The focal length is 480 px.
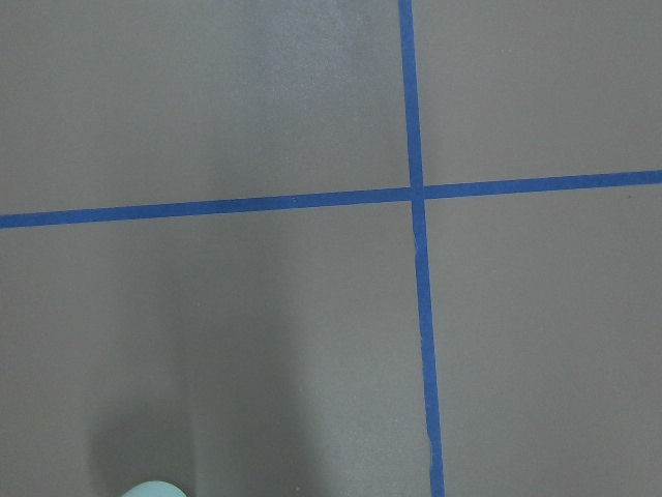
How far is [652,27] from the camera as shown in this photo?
36.0 cm

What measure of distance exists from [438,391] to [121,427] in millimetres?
238

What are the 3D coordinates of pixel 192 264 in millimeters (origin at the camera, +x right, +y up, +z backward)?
(-104, -13, -358)

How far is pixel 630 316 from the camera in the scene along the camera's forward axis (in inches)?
14.01

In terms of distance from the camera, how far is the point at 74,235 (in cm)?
35.9

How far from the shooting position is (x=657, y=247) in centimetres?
35.7

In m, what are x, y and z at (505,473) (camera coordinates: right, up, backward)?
(0.129, -0.169, -0.354)

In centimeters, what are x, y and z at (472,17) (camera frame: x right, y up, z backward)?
(10.7, 17.4, -36.1)

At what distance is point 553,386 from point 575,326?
0.156 ft

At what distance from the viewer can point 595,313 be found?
0.356 m

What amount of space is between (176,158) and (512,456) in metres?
0.335

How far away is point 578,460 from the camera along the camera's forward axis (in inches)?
13.93

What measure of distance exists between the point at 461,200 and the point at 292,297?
0.481ft

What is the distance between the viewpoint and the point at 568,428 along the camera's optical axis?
1.163ft

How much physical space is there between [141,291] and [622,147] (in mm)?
377

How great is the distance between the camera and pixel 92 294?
14.09 inches

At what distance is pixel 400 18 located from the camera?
0.361 metres

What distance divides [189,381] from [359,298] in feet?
0.462
